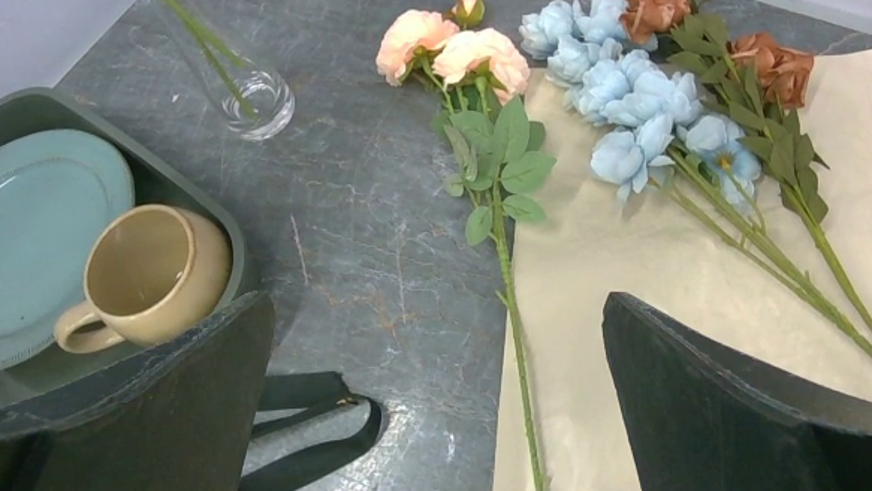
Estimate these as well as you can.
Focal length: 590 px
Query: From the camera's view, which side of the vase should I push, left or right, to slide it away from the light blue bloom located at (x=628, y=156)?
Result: right
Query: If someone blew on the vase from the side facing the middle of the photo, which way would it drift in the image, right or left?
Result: left
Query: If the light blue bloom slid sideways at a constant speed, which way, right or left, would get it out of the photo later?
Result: left
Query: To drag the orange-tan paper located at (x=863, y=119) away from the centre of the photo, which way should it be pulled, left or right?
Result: right
